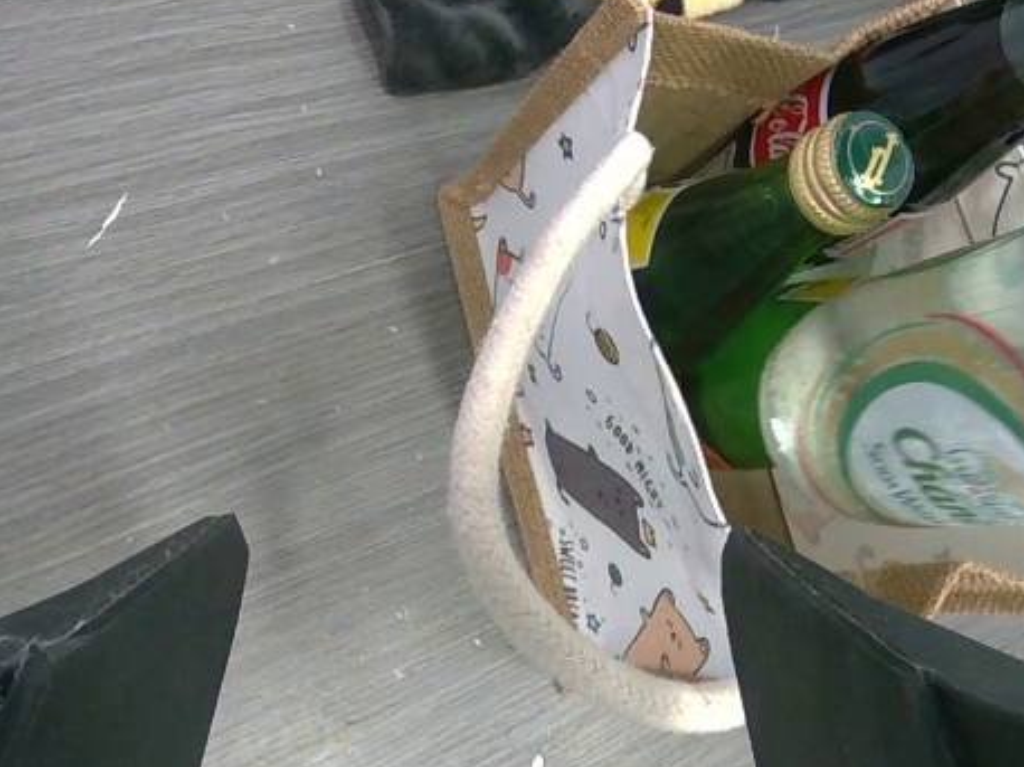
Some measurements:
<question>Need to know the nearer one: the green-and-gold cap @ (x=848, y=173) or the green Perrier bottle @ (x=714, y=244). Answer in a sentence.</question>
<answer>In this photo, of the green-and-gold cap @ (x=848, y=173) and the green Perrier bottle @ (x=714, y=244), the one closer to the camera is the green-and-gold cap.</answer>
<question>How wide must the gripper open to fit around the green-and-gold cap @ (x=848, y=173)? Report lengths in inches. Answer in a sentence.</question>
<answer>The width of the green-and-gold cap @ (x=848, y=173) is 1.1 inches.</answer>
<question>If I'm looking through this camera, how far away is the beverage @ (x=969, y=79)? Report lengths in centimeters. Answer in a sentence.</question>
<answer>The beverage @ (x=969, y=79) is at a depth of 23.0 centimeters.</answer>
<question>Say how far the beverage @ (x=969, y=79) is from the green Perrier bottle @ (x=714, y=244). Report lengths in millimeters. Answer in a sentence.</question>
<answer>Measured in 3D, the distance from the beverage @ (x=969, y=79) to the green Perrier bottle @ (x=714, y=244) is 77 millimeters.</answer>
